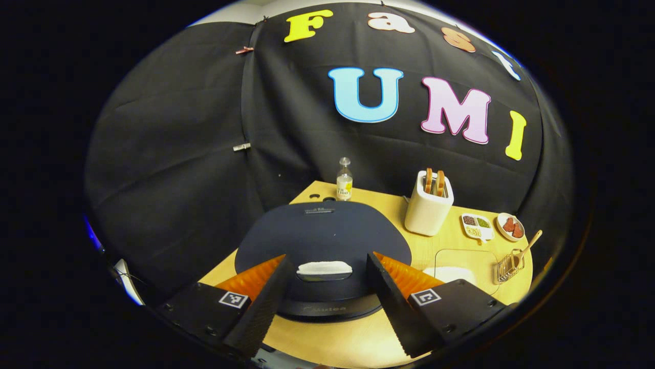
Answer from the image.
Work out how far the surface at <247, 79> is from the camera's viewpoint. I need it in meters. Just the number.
0.644
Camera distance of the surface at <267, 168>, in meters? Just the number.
0.902
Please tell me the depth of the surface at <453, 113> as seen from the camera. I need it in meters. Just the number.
0.469
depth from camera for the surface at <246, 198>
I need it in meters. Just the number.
0.895
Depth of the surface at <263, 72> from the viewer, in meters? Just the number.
0.633
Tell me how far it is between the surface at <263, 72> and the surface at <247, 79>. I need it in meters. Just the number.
0.100
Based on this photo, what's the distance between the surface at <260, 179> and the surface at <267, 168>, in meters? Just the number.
0.089
